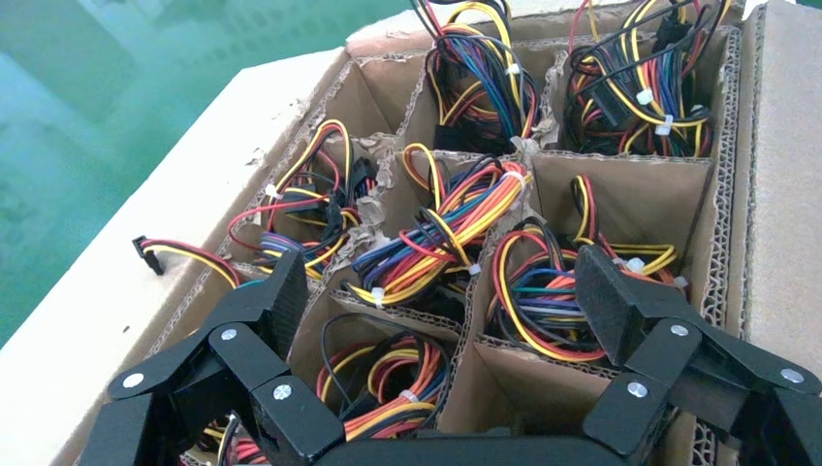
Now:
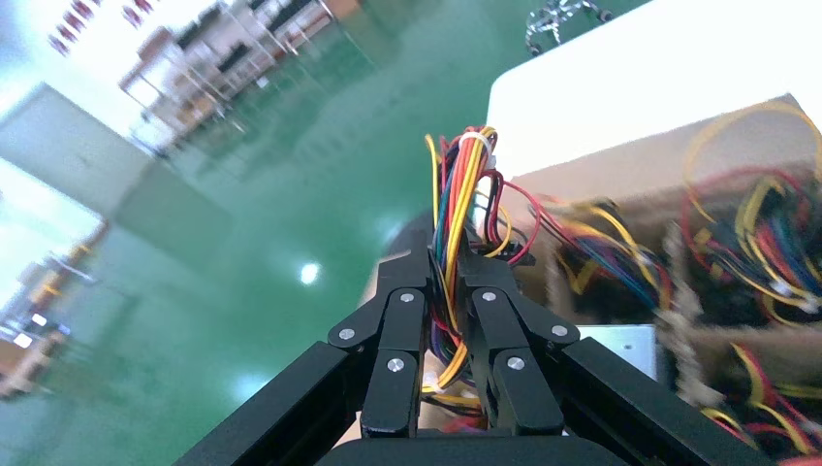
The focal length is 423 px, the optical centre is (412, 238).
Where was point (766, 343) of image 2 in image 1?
[613, 178]
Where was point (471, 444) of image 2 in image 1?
on the gripper
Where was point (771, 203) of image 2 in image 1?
[671, 35]
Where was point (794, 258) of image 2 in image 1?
[672, 90]
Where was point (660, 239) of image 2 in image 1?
[547, 73]
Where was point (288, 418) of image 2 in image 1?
on the gripper
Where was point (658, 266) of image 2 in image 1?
[532, 89]
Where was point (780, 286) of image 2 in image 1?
[648, 95]
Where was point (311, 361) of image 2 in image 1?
on the gripper
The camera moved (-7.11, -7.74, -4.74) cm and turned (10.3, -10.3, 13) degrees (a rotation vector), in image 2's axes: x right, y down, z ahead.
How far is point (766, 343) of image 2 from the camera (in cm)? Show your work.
Match in image 1: (613, 178)
Lens distortion: small
Corrected for the turn = (613, 178) rotated by (-10.3, 10.3, -13) degrees = (698, 195)
Parallax in y = 195 - 343 = -148 px
Pixels from centre = 195 - 238 = -43 px
Depth = (focal length · move down - pixels from centre · move ahead) / parallax = (423 · (-7.74) - (-43) · (-4.74)) / (-148) = (-3274.02 - 203.82) / (-148) = -3477.84 / (-148) = 23.5 cm
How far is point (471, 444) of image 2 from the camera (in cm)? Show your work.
Match in image 1: it moves with the camera, so can't triangulate
Depth ≈ 7.1 cm
